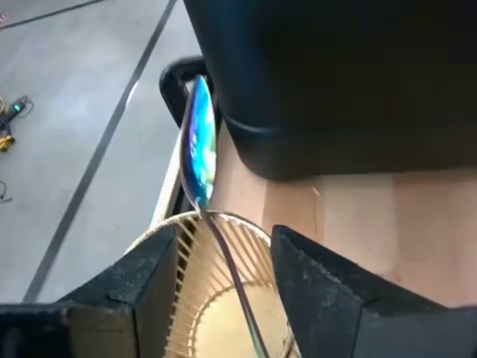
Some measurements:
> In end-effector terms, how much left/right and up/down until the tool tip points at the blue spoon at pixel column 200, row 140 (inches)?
Left 0.3 inches, up 1.0 inches
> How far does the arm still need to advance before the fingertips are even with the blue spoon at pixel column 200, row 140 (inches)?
1.4 inches
